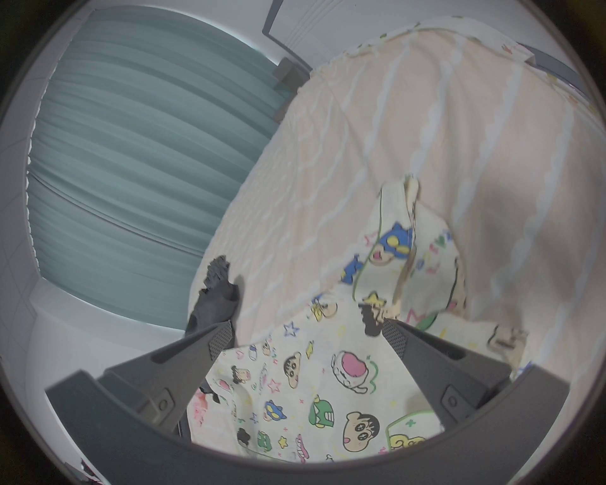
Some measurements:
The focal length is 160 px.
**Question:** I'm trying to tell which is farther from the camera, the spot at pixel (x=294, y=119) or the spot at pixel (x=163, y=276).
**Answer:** The spot at pixel (x=163, y=276), I'd say.

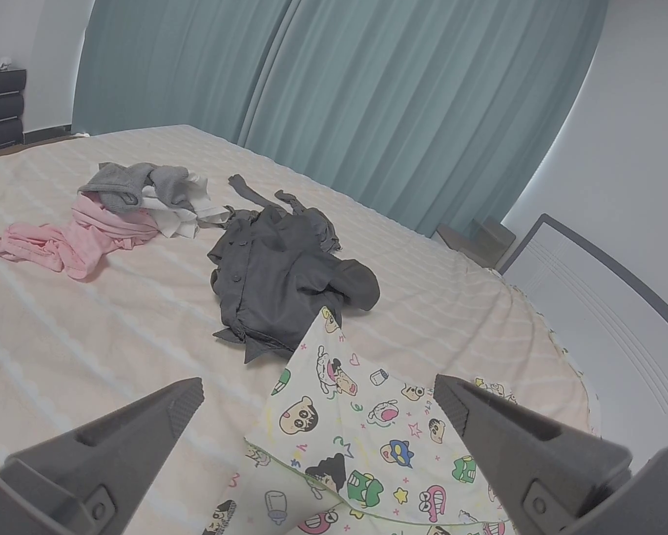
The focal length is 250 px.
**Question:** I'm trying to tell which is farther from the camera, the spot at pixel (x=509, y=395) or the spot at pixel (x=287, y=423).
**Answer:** The spot at pixel (x=509, y=395), I'd say.

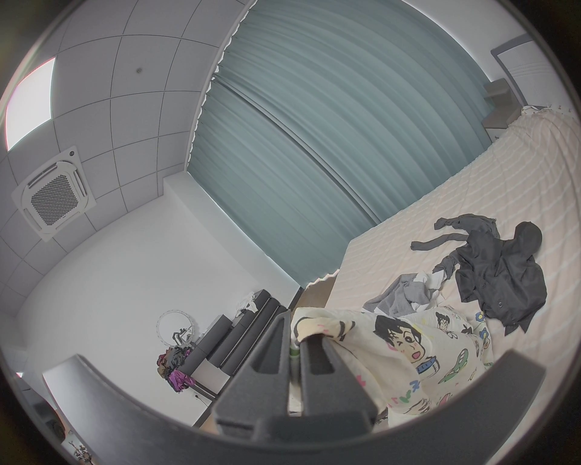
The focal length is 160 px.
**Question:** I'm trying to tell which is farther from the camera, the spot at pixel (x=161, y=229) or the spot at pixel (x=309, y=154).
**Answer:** The spot at pixel (x=161, y=229), I'd say.

